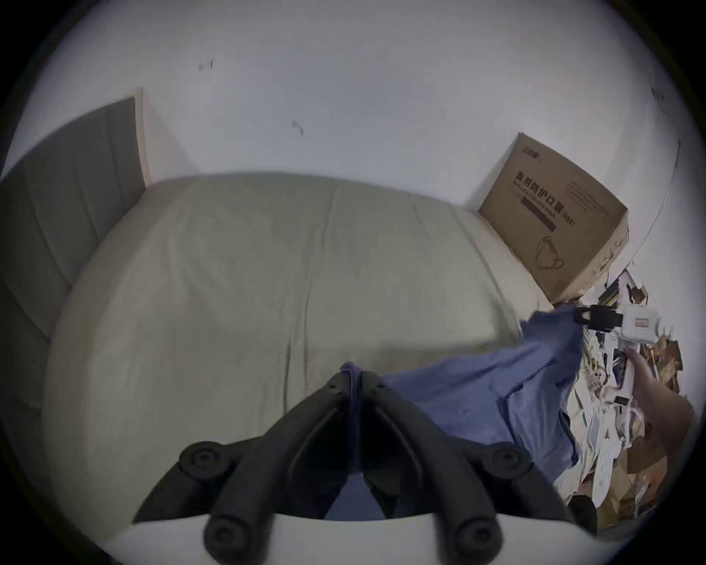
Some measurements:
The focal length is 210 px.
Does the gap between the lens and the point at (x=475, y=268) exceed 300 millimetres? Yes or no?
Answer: yes
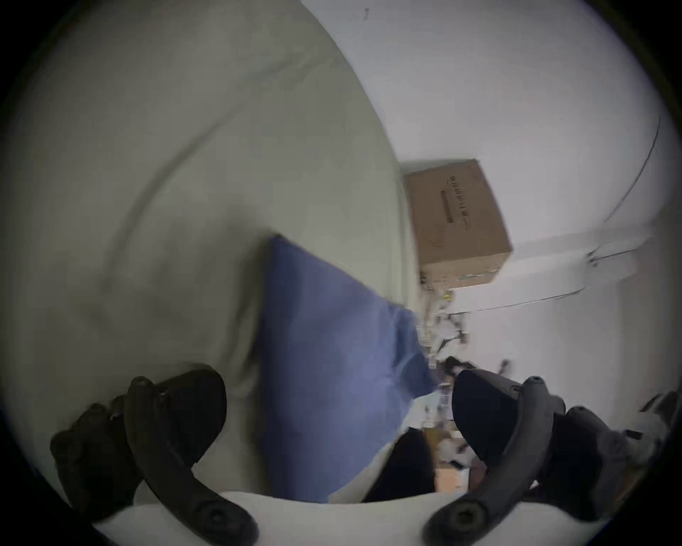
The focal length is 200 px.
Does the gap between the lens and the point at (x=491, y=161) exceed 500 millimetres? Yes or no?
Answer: yes
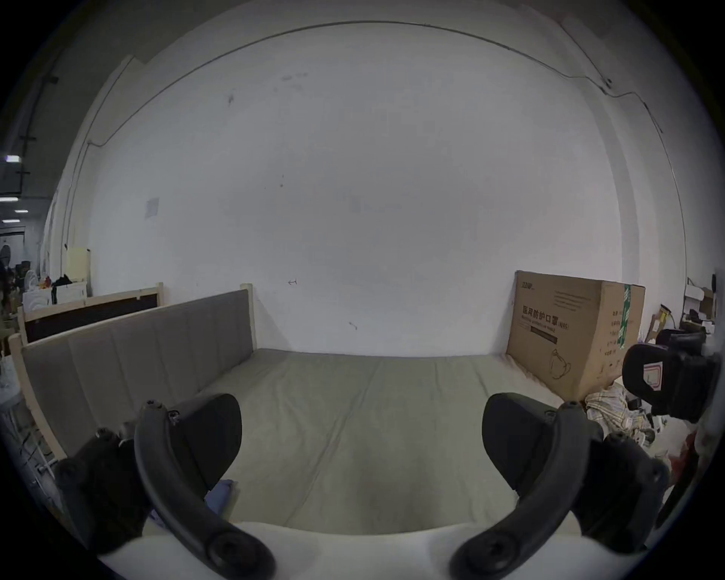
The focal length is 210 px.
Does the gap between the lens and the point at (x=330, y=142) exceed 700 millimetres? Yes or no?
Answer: yes
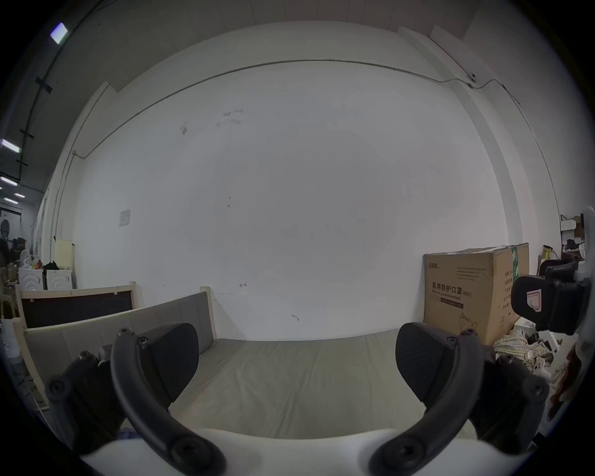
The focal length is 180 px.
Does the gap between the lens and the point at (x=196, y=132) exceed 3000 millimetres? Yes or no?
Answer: no
